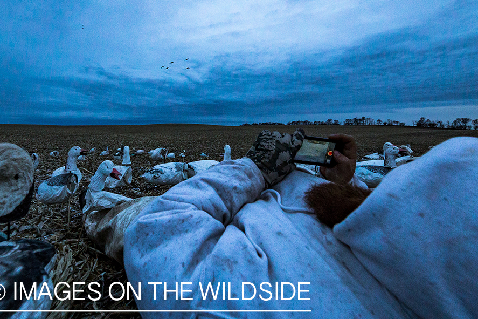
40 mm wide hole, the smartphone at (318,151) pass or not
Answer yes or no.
no
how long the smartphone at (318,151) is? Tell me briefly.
That's around 135 mm.
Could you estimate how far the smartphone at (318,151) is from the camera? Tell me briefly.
Close to 767 mm.
